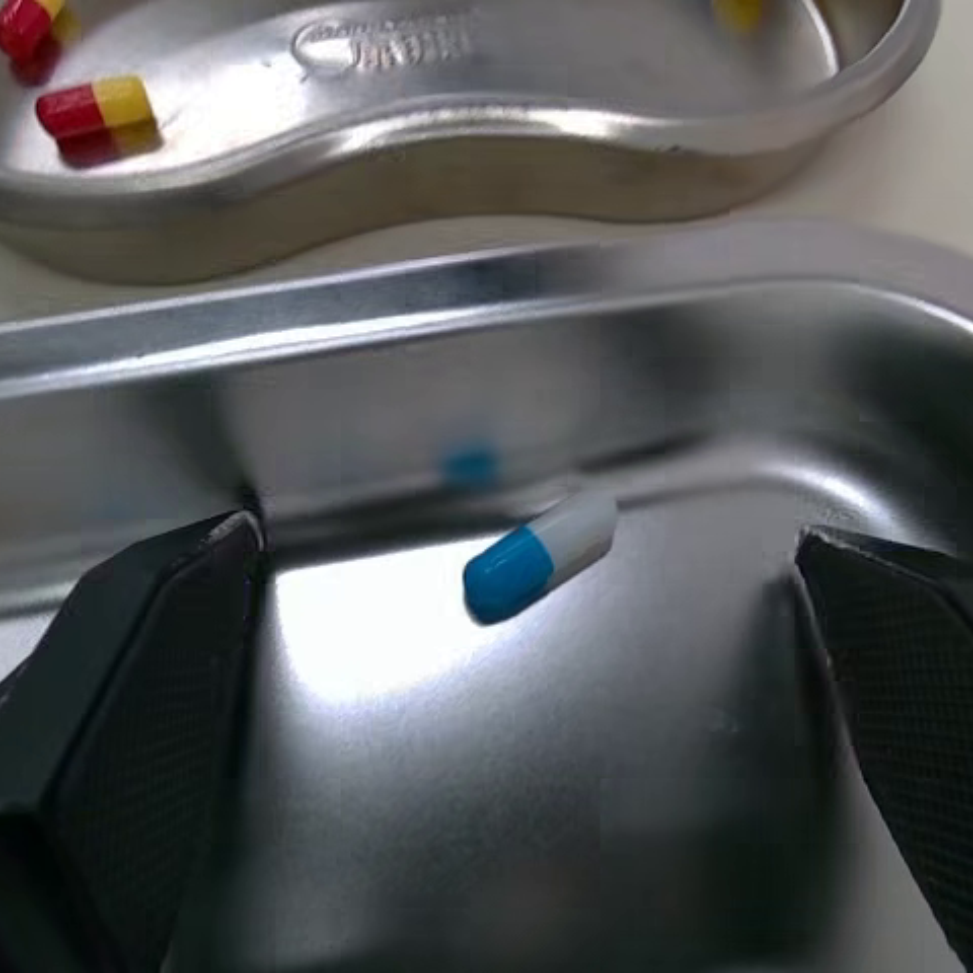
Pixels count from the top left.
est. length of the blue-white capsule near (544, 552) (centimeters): 2.3
